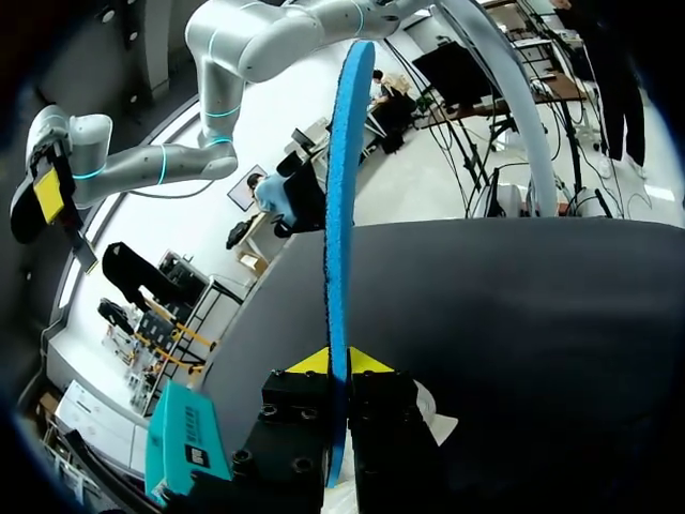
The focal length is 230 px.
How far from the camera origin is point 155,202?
2.103 meters

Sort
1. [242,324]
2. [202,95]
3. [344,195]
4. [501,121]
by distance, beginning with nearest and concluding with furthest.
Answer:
[344,195]
[202,95]
[242,324]
[501,121]

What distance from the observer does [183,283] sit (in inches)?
83.32

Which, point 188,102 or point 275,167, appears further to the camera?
point 275,167

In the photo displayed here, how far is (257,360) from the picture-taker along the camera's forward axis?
0.509 meters

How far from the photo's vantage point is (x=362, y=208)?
2606 millimetres

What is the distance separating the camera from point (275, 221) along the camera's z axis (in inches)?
88.33

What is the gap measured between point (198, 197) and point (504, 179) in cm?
330.5

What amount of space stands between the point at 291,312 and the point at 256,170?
284.4cm

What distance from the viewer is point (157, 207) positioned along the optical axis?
6.986ft

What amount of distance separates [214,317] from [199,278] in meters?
0.810

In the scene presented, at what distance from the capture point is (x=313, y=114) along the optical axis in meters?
3.195

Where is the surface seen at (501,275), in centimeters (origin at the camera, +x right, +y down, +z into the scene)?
(20.6, 1.7, 23.7)

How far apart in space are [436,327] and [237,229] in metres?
2.761

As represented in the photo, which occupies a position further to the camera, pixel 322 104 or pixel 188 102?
pixel 322 104

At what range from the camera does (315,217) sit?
2275 mm

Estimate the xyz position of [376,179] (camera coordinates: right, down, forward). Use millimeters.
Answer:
(483, -1131, 2901)

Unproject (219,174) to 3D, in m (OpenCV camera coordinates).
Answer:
(-0.326, -0.239, 0.515)

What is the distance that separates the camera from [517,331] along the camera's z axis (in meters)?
0.182

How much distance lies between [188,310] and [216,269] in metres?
0.717

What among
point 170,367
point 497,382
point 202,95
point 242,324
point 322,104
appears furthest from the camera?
point 322,104

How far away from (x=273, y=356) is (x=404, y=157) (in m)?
3.012

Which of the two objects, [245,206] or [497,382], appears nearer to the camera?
[497,382]
